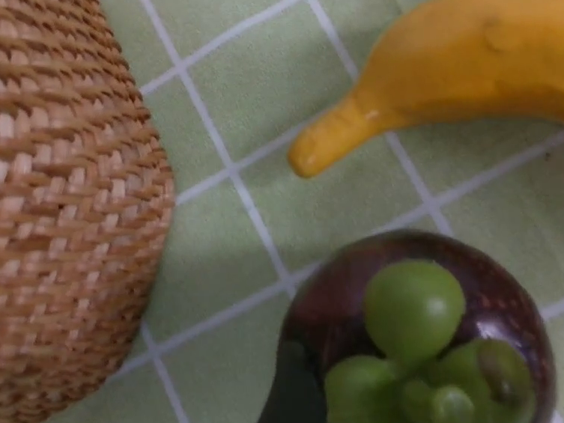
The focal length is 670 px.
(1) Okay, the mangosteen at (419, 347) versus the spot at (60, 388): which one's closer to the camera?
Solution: The mangosteen at (419, 347).
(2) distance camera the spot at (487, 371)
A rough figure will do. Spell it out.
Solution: Thirteen centimetres.
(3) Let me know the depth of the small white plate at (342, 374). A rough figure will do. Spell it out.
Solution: Not visible.
